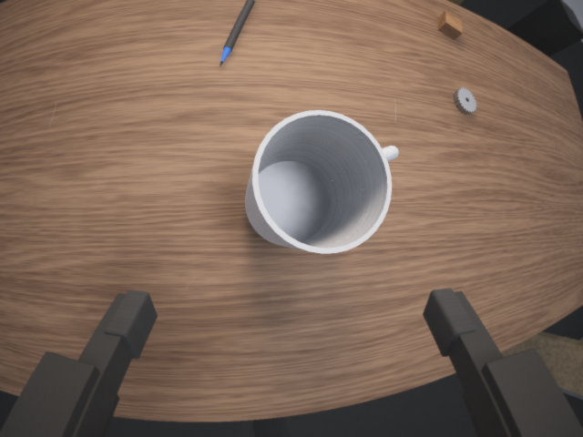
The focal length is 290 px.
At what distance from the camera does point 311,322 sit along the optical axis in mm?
266

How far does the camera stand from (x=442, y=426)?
1213 mm

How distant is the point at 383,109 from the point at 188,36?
23.2 centimetres

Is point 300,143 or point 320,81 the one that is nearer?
point 300,143

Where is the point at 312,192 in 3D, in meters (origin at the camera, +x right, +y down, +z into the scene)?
(0.020, -0.024, 0.270)

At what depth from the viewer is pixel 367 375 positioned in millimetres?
275

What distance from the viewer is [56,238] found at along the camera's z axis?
221 millimetres

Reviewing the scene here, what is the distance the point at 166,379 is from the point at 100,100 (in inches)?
11.40

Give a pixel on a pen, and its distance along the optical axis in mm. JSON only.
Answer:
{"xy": [237, 29], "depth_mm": 259}

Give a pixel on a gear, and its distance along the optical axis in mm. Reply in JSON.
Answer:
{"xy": [465, 101], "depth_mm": 312}

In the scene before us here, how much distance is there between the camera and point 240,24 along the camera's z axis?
0.854 feet

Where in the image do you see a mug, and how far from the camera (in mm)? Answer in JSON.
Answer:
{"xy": [319, 183], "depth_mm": 272}

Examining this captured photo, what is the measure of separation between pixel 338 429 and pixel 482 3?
308.5 centimetres

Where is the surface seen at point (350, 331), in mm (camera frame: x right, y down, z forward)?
(59, 115, 274)

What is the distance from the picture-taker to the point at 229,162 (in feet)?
0.854

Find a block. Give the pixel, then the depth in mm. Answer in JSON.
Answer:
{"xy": [449, 25], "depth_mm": 310}

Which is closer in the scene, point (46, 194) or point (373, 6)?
point (46, 194)

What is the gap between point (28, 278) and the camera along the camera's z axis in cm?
21.0

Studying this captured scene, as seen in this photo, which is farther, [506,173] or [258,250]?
[506,173]

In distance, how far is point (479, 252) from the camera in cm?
31.3

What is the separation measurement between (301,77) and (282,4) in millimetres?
113
